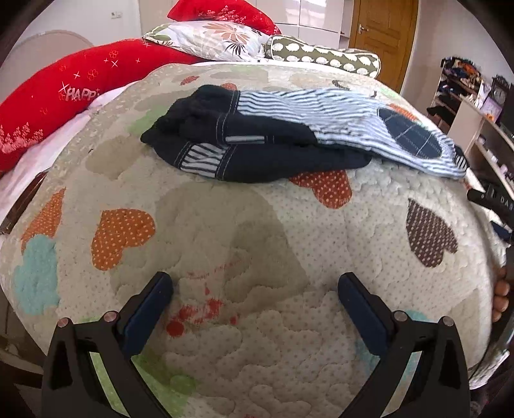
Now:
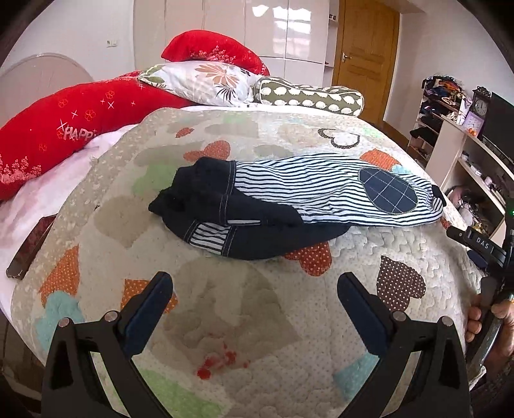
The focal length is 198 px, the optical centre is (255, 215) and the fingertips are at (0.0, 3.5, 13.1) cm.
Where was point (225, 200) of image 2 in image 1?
[223, 117]
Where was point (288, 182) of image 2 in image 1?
[300, 109]
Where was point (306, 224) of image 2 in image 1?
[321, 144]
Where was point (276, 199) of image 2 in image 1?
[285, 120]
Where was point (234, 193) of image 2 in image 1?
[236, 114]
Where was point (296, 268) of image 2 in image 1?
[309, 197]
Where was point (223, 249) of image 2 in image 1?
[217, 170]
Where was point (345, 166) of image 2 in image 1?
[363, 101]
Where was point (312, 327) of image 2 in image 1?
[329, 273]
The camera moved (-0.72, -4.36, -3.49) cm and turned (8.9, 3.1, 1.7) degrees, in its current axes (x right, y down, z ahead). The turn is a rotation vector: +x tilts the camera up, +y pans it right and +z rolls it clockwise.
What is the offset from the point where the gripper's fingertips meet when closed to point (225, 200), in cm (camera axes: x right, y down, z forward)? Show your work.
In image 1: (223, 117)
Lens distortion: too large to triangulate
Estimated depth ≈ 19.7 cm
Right of the camera = (x - centre x) × depth / focal length = (225 - 255) × 19.7 / 198 = -3.0 cm
Down from the camera = (y - centre y) × depth / focal length = (200 - 215) × 19.7 / 198 = -1.5 cm
Offset = (right, down, depth) - fingertips = (-3.0, -1.5, 19.7) - (0.0, 3.5, 13.1) = (-3.0, -5.0, 6.6) cm
Between the fingers? no
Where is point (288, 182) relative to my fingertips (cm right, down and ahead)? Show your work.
In image 1: (300, 109)
Lens distortion: too large to triangulate
Estimated depth ≈ 24.3 cm
Right of the camera ≈ 4.2 cm
Down from the camera ≈ -4.2 cm
Offset = (right, down, depth) - fingertips = (4.2, -4.2, 24.3) - (0.0, 3.5, 13.1) = (4.2, -7.7, 11.2) cm
Between the fingers? no
